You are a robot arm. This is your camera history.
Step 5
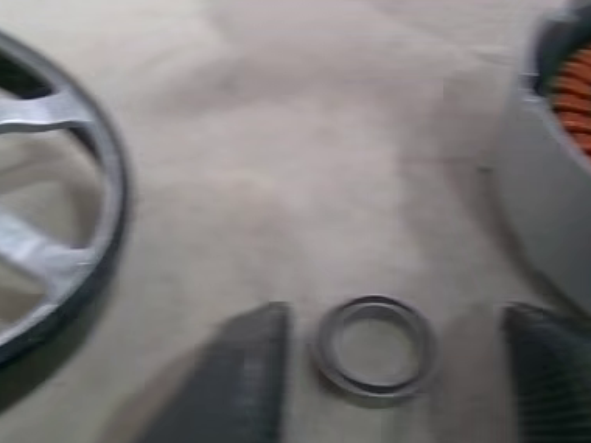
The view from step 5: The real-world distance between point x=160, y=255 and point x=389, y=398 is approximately 48 millimeters.
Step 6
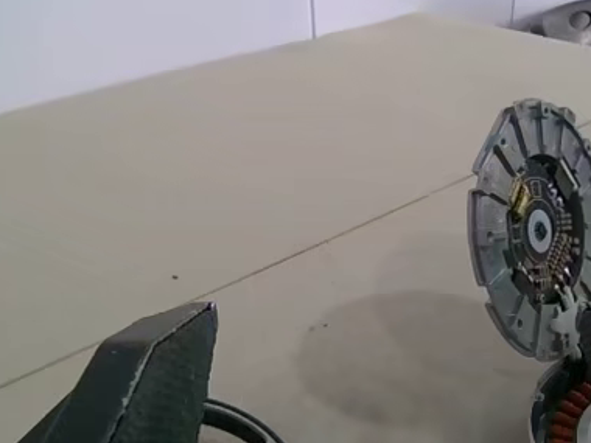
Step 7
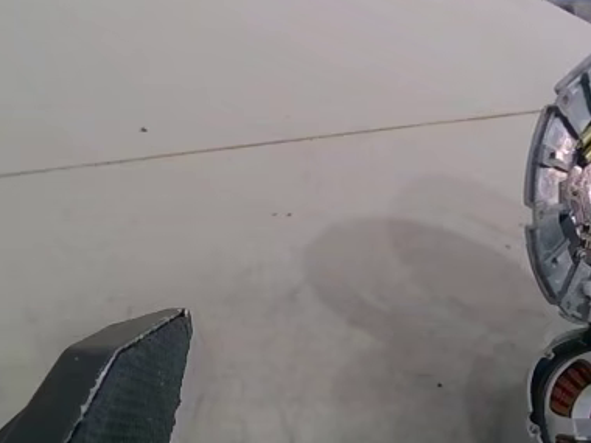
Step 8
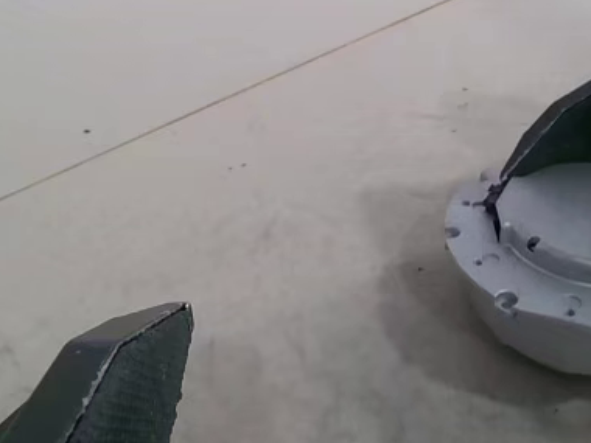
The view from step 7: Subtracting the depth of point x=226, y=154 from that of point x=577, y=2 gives 580 millimeters.
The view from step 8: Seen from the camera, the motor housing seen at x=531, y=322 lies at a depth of 167 millimeters.
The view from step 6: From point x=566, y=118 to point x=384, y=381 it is 124 millimeters.
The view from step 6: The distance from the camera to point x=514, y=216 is 185 millimeters.
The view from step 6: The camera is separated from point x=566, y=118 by 193 millimeters.
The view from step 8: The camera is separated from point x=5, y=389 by 203 millimeters.
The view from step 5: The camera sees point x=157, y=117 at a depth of 139 millimeters.
